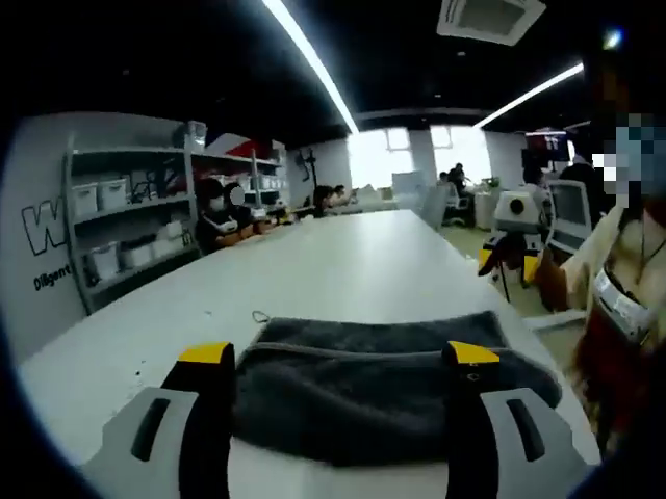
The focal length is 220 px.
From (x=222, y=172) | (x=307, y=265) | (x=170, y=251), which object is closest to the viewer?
(x=307, y=265)

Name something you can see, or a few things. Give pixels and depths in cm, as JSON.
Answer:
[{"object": "folded towel", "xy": [385, 400], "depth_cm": 16.7}, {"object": "white table", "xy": [343, 260], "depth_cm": 67.5}]

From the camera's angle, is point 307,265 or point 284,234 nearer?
point 307,265

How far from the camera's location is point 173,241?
189.3 centimetres

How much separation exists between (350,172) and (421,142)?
2.177m

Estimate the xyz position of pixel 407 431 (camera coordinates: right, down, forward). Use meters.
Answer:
(0.058, 0.150, 0.127)

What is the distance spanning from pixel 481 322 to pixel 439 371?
0.360ft

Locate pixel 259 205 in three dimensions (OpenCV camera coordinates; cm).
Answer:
(-126.7, -71.8, 344.3)

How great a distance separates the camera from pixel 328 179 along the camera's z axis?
19.259 feet

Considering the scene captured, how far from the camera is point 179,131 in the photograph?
1.984 metres

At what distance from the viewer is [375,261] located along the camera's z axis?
2.048 feet

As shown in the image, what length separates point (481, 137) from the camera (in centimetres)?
467.9

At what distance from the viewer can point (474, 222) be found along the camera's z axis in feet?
14.660

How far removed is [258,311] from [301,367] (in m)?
0.221

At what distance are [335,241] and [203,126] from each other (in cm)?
262.8

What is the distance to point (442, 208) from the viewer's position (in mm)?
977

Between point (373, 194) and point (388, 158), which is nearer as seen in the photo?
point (373, 194)

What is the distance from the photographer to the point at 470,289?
14.48 inches
